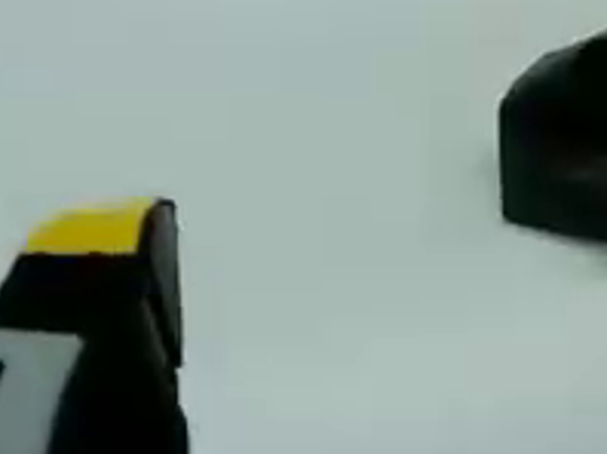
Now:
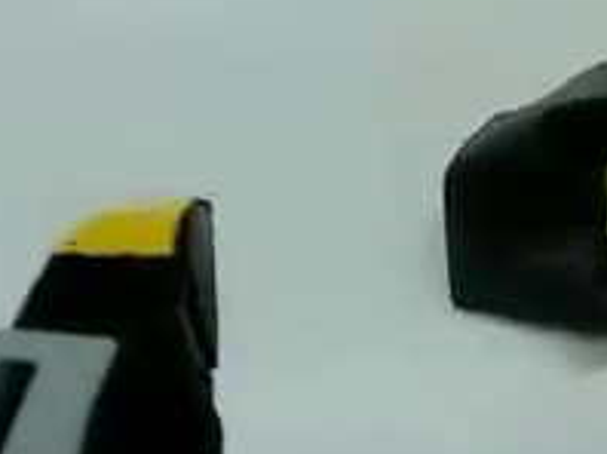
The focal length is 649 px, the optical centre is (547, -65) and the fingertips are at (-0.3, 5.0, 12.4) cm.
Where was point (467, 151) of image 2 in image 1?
[519, 86]
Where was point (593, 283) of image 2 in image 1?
out of view
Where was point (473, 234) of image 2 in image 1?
[523, 158]
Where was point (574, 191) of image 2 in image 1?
out of view
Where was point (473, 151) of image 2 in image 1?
[524, 85]
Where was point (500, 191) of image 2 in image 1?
[546, 118]
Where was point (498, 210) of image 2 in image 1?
[544, 135]
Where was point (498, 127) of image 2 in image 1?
[545, 63]
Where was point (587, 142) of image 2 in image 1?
out of view
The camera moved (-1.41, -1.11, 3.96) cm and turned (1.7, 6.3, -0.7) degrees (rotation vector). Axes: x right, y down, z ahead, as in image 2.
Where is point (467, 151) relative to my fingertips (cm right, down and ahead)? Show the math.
Same point in image 1: (519, 86)
Lens distortion: too large to triangulate
Estimated depth: about 26.5 cm
Right of the camera: about -3.4 cm
Down from the camera: about 9.3 cm
From the fingertips = (right, down, depth) - fingertips = (-3.4, 9.3, 26.5) - (-0.3, 5.0, 12.4) = (-3.1, 4.3, 14.1) cm
Between the fingers? no
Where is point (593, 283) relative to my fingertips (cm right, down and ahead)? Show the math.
Same point in image 1: out of view, so can't triangulate
Estimated depth: about 22.4 cm
Right of the camera: about 1.8 cm
Down from the camera: about 13.4 cm
From the fingertips = (right, down, depth) - fingertips = (1.8, 13.4, 22.4) - (-0.3, 5.0, 12.4) = (2.1, 8.4, 10.0) cm
Between the fingers? no
